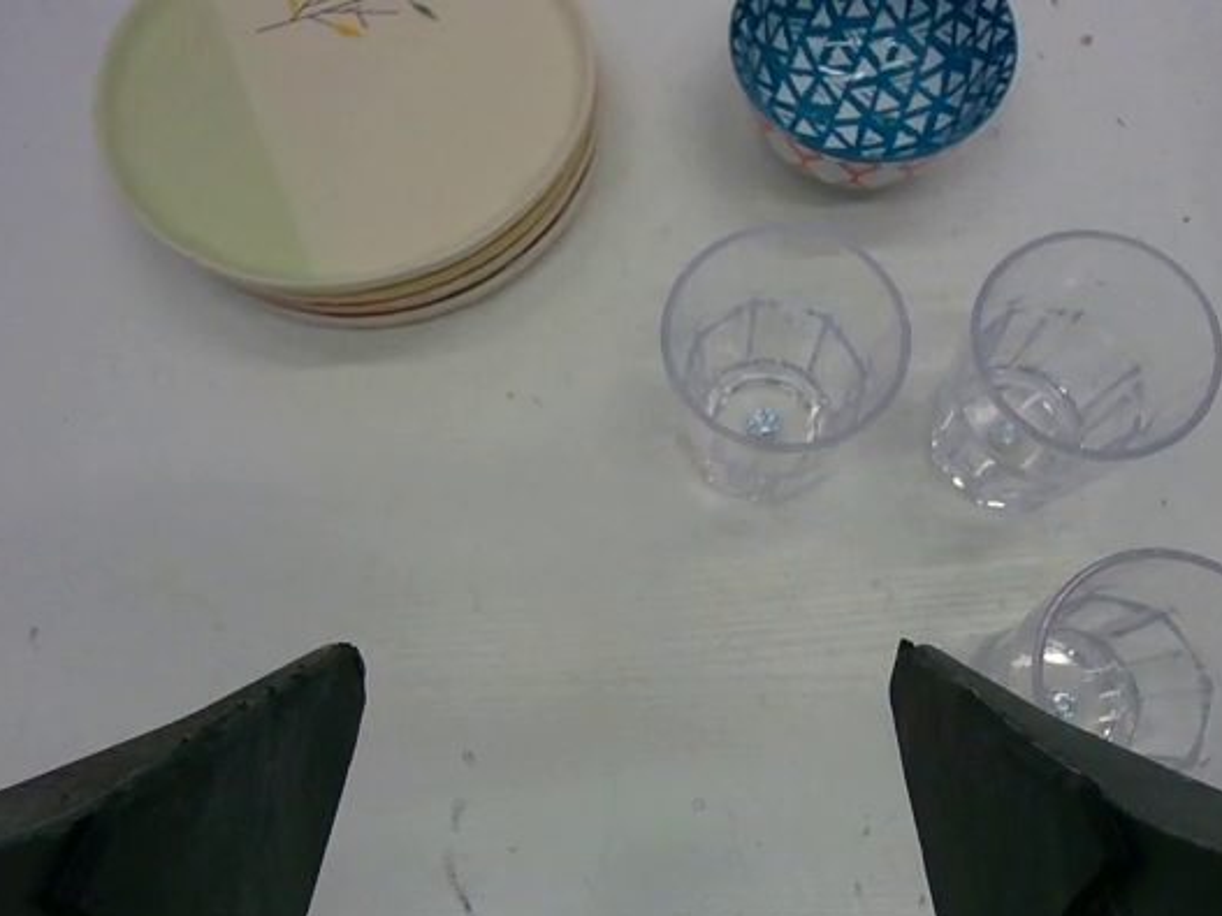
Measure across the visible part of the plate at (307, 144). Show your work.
True size ≈ 20.0 cm
Opposite edges: (103, 147), (576, 147)
Size in pixels = 576 - 103 = 473 px
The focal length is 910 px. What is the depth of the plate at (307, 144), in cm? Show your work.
Depth = focal length * true size / size in pixels = 910 * 20.0 / 473 = 38.5 cm
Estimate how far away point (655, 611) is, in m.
0.372
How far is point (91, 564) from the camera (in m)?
0.383
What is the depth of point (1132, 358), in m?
0.342
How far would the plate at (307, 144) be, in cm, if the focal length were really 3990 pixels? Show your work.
Depth = focal length * true size / size in pixels = 3990 * 20.0 / 473 = 168.7 cm
